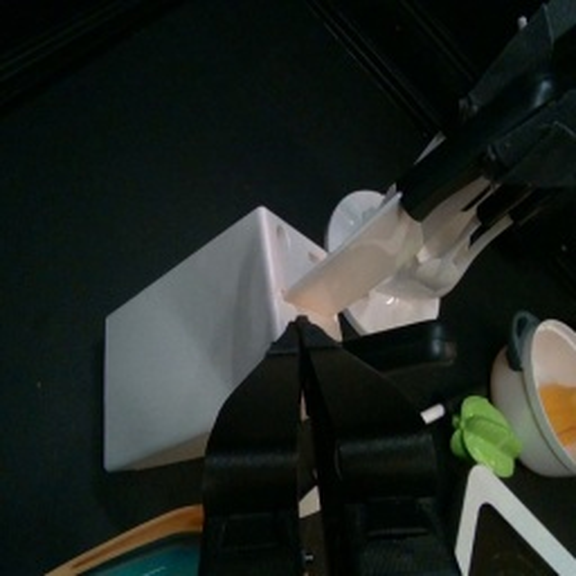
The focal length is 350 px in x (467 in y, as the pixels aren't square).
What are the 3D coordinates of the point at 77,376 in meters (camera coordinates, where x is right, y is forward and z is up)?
(-0.128, 0.212, -0.040)

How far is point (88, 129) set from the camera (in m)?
0.256

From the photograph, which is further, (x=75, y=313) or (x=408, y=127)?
(x=408, y=127)

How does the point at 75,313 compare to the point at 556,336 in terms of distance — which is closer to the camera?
the point at 75,313

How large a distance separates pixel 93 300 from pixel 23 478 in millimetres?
83

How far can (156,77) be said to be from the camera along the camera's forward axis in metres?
0.290

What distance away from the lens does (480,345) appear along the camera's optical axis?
0.361 metres

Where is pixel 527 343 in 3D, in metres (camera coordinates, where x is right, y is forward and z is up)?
(0.224, 0.328, -0.037)

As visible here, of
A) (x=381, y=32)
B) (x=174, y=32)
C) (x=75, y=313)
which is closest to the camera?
(x=75, y=313)

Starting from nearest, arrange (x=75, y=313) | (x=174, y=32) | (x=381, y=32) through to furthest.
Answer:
(x=75, y=313) → (x=174, y=32) → (x=381, y=32)

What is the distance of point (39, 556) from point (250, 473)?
7.25 inches

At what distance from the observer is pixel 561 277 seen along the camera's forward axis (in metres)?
0.455

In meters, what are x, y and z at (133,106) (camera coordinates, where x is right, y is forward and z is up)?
(-0.122, 0.275, 0.108)

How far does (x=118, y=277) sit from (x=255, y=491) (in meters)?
0.203

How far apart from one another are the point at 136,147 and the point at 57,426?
15.6cm

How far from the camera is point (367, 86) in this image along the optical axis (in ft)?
1.341

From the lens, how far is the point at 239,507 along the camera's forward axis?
0.229 ft

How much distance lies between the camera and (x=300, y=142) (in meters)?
0.339

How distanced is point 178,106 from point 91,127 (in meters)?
0.069

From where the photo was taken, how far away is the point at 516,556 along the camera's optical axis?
275 mm

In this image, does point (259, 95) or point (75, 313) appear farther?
point (259, 95)

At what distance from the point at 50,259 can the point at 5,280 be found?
0.081 feet

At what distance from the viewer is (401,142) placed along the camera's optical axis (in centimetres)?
40.5
